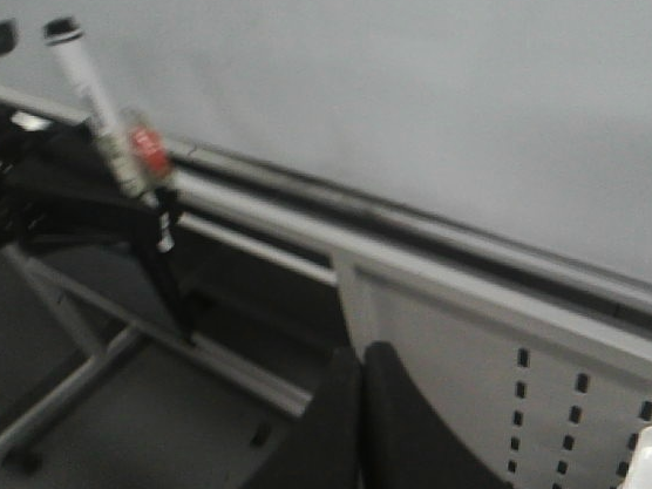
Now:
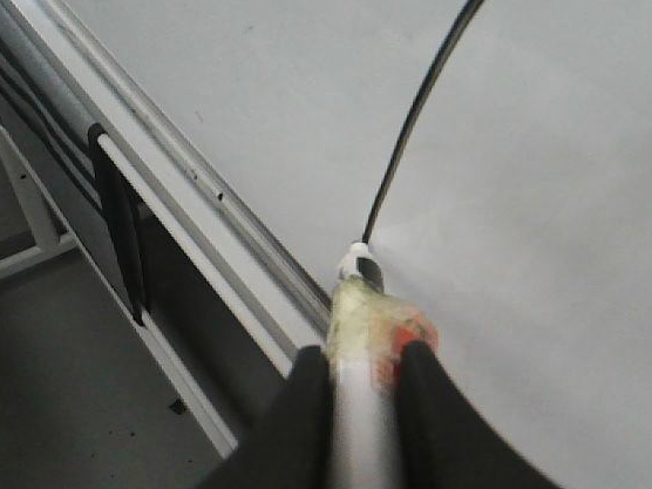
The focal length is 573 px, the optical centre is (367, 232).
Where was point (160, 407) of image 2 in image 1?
[243, 446]
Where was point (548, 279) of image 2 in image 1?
[337, 42]
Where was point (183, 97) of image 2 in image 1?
[148, 93]
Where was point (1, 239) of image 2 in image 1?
[60, 364]
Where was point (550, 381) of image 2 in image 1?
[370, 100]
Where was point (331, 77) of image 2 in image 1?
[210, 12]
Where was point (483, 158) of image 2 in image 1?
[284, 1]
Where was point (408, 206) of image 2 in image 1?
[274, 57]
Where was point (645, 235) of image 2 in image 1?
out of view
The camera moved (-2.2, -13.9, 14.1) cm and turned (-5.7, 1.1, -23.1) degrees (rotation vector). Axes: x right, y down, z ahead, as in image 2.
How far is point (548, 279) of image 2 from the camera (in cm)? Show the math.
Same point in image 1: (337, 42)
Lens distortion: small
With the camera's turn undone = (337, 42) rotated by (5.7, -1.1, 23.1) degrees = (417, -21)
Disparity in y = -21 - 279 = -300 px
Pixels from centre = -21 - 232 = -253 px
Depth = (focal length · move down - pixels from centre · move ahead) / disparity = (573 · (-13.9) - (-253) · 14.1) / (-300) = (-7964.7 - (-3567.3)) / (-300) = -4397.4 / (-300) = 14.7 cm
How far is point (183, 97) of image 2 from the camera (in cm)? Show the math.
Same point in image 1: (148, 93)
Lens distortion: small
With the camera's turn undone = (148, 93) rotated by (5.7, -1.1, 23.1) degrees = (214, -50)
Disparity in y = -50 - 97 = -147 px
Pixels from centre = -50 - 232 = -282 px
Depth = (focal length · move down - pixels from centre · move ahead) / disparity = (573 · (-13.9) - (-282) · 14.1) / (-147) = (-7964.7 - (-3976.2)) / (-147) = -3988.5 / (-147) = 27.1 cm
